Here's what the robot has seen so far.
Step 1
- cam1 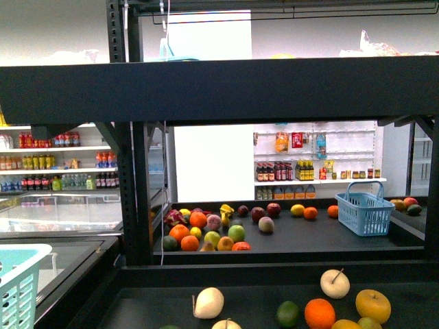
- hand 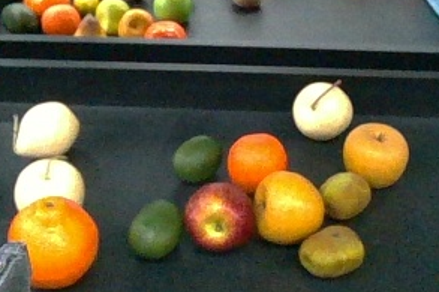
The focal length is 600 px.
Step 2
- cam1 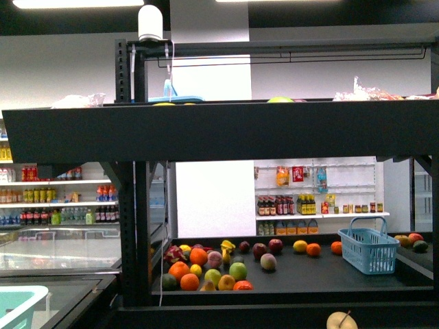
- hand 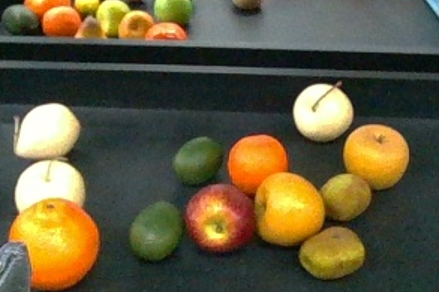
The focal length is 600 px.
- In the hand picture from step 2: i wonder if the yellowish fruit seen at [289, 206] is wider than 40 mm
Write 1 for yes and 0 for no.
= 1
